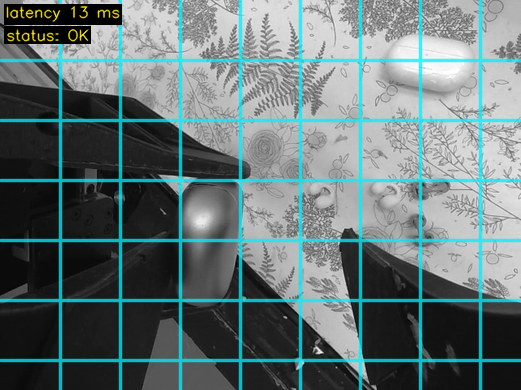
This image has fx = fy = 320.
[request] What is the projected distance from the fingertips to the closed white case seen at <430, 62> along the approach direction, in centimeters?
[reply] about 16.7 centimetres
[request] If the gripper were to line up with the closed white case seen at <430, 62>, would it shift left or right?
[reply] right
